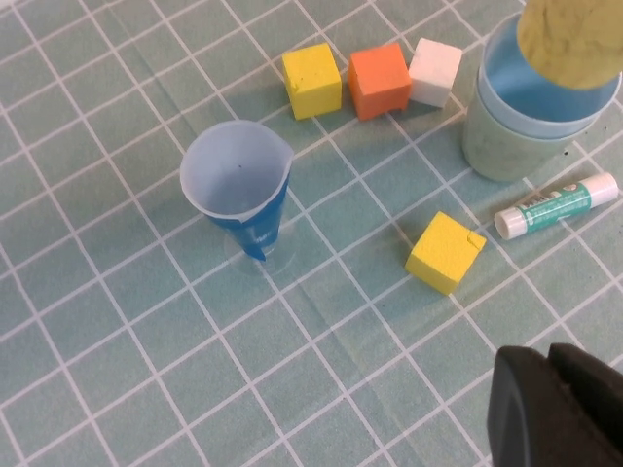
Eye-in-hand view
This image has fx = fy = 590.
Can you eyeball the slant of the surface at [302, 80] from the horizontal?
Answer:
1°
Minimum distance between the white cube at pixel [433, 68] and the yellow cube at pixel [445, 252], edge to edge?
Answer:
10 cm
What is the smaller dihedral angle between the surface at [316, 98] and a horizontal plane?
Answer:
88°
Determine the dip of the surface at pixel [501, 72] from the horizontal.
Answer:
78°
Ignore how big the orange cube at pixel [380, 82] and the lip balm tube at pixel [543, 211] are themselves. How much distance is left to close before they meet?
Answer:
10 cm
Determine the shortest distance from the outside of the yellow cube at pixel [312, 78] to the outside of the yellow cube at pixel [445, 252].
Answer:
11 cm
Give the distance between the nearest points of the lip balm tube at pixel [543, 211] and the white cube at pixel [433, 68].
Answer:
9 cm
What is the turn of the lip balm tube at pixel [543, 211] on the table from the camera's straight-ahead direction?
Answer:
73°
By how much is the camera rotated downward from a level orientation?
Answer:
71°
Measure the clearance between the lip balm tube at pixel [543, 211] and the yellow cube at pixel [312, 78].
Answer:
14 cm
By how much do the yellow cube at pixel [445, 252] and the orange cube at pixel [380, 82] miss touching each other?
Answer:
9 cm
